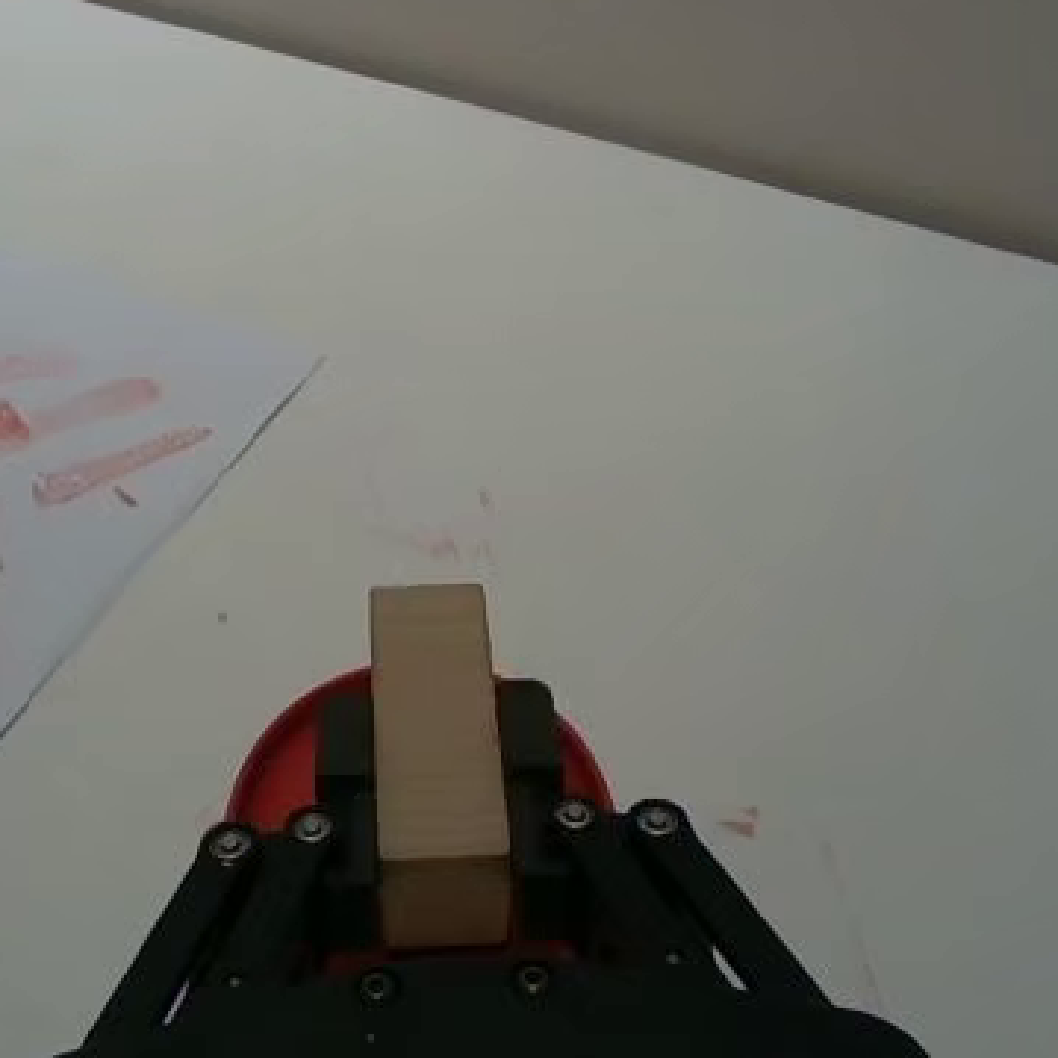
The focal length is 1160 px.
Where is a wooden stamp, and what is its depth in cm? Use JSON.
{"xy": [434, 761], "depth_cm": 15.1}
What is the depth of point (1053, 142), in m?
0.342
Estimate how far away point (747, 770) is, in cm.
21.4
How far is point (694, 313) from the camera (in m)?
0.315
